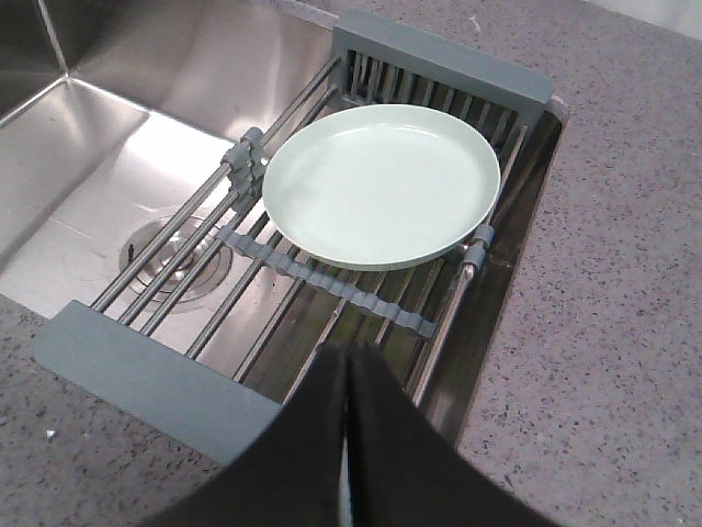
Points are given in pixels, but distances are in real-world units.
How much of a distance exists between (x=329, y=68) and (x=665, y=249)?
29.6 cm

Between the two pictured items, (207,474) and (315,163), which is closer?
(207,474)

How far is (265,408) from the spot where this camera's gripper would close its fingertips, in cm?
13.7

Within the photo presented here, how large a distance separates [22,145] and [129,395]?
1.556ft

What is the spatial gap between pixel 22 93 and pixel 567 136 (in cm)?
59.1

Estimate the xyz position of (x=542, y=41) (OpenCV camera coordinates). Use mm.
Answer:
(173, -187, 495)

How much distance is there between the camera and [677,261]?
0.34 m

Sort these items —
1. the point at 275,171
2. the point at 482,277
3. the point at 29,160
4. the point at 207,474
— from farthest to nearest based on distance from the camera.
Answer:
the point at 29,160, the point at 275,171, the point at 482,277, the point at 207,474

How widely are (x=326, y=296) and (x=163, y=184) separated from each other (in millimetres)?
279

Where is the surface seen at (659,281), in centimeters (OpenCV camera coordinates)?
(18.7, 2.1, 33.2)

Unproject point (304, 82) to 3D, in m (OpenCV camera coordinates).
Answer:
(-0.046, -0.164, 0.542)

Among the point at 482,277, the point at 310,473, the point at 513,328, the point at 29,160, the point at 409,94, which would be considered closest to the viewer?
the point at 310,473

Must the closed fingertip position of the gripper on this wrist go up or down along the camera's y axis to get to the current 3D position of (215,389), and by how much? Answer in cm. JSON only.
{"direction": "down", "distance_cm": 3.5}

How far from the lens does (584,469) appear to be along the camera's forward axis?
0.842 feet

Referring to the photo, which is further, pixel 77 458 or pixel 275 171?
pixel 275 171

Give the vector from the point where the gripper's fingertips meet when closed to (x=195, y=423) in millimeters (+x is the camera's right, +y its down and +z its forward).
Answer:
(-69, 48, 123)

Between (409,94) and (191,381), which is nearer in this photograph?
(191,381)

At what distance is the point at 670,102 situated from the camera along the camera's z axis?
454 millimetres

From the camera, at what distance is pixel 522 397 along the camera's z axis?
10.92 inches

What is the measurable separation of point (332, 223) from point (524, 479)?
219 millimetres

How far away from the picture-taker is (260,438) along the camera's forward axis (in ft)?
0.26

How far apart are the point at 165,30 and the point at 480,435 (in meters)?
0.51

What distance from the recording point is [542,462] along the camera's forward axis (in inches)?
10.12

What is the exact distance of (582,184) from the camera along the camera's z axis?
0.38m

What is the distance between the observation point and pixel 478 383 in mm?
281

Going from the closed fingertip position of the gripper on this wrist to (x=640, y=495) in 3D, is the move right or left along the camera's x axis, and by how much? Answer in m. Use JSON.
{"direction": "right", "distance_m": 0.132}

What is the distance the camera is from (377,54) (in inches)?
18.72
